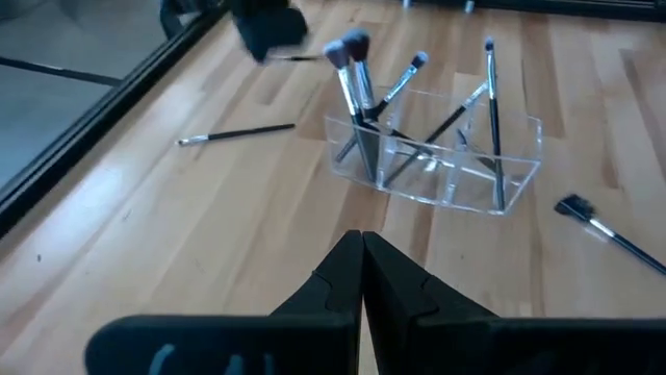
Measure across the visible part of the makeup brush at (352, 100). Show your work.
Physical size ~ 12.6 cm
Edge pixels: (331, 42), (376, 167)
Apparent size = sqrt((376 - 331)**2 + (167 - 42)**2) = 133 px
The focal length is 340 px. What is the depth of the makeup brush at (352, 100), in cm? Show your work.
Depth = focal length * physical size / apparent size = 340 * 12.6 / 133 = 32.2 cm
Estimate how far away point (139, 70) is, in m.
0.473
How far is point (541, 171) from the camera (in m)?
0.356
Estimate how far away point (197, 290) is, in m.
0.292
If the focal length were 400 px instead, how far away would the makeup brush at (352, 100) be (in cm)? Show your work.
Depth = focal length * physical size / apparent size = 400 * 12.6 / 133 = 37.9 cm
